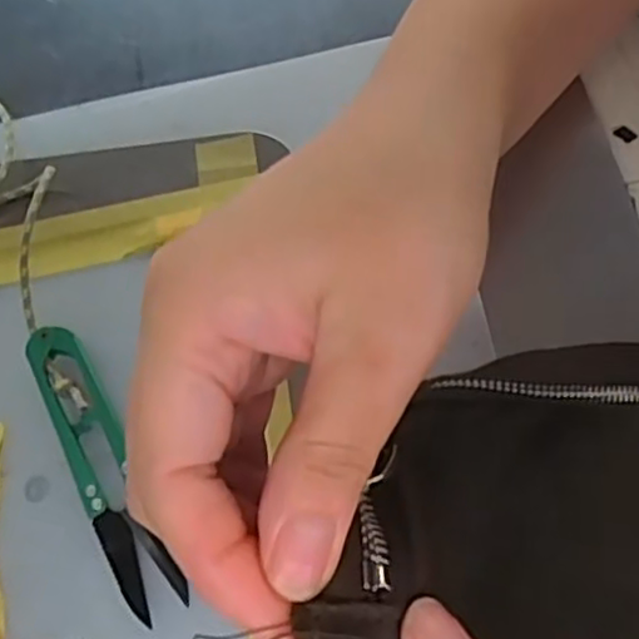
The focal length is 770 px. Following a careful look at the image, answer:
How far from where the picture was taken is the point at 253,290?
156 millimetres

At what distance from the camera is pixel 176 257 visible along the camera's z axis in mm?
161

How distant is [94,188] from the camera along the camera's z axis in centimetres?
32.6

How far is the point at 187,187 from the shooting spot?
0.315 metres

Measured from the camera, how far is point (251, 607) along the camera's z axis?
0.156m

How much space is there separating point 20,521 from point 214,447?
0.155 m

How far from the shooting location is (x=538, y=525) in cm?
20.1

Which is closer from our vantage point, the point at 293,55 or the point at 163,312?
the point at 163,312

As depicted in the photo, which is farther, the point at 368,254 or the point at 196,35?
the point at 196,35

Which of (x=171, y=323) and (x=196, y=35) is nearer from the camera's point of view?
(x=171, y=323)

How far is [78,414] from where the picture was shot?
28.6cm

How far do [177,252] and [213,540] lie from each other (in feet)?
0.187

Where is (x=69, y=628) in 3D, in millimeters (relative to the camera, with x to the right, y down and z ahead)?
(-80, 97, 269)

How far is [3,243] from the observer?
0.318m

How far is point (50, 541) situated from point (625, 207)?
0.244 meters

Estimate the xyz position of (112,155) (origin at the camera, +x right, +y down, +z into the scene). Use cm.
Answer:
(-8.8, -7.0, 32.6)

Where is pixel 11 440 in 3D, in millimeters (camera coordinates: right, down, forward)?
(-110, 42, 293)

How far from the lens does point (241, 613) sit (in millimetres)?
155

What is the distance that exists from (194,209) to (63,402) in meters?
0.087

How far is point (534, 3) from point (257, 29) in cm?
16.0

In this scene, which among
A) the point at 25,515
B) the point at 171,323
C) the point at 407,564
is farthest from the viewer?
the point at 25,515

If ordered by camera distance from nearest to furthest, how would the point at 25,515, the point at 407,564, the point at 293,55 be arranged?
the point at 407,564 < the point at 25,515 < the point at 293,55

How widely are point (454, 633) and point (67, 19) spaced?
1.050 ft
